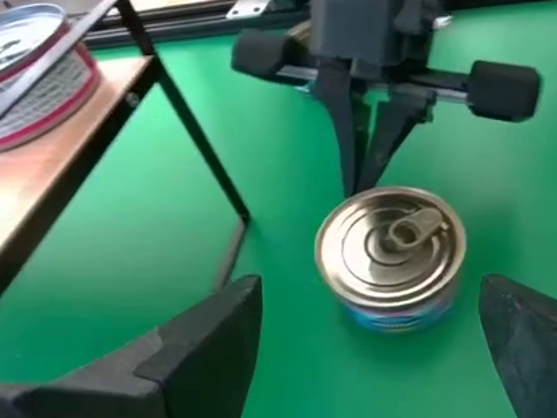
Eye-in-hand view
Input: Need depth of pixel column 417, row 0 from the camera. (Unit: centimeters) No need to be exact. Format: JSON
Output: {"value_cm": 19}
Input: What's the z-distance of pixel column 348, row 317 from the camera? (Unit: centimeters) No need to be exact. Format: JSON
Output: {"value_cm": 27}
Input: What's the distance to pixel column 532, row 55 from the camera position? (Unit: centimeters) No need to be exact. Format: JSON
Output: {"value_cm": 38}
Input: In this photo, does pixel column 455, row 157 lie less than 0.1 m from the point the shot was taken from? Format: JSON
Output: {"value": false}
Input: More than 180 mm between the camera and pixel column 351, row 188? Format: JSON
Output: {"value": true}
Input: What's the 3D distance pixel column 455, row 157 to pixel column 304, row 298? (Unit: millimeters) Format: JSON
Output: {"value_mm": 164}
